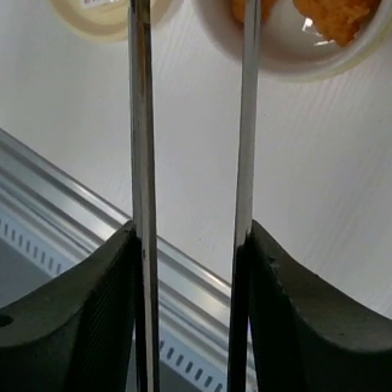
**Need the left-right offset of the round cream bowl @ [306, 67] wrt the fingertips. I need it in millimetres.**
Right: 58 millimetres.

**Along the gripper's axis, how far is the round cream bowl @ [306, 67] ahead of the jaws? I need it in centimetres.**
About 11.5 centimetres.

